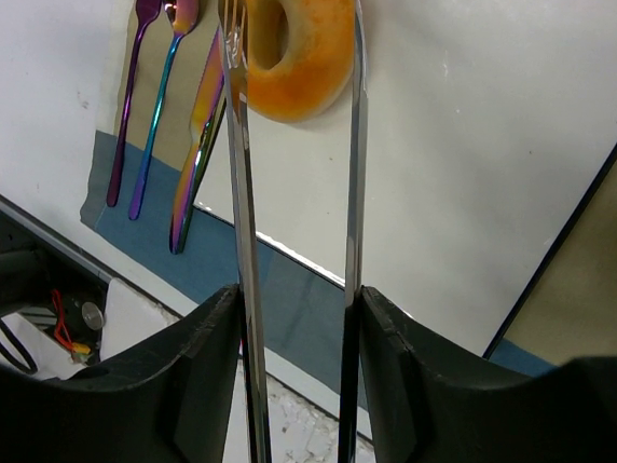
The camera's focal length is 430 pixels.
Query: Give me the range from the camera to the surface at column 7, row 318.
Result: ~50.7 centimeters.
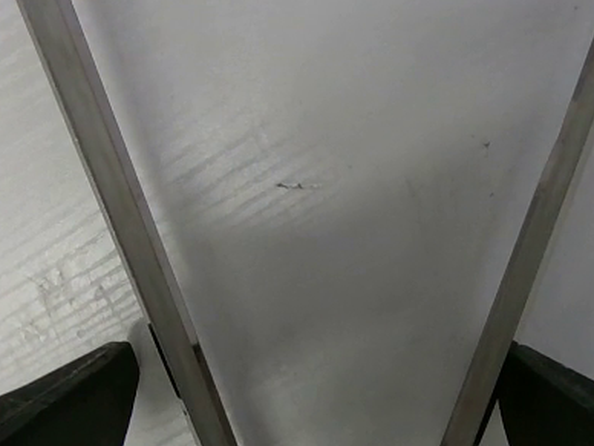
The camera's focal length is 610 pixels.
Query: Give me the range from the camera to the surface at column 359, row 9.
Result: ~14.3 centimeters.
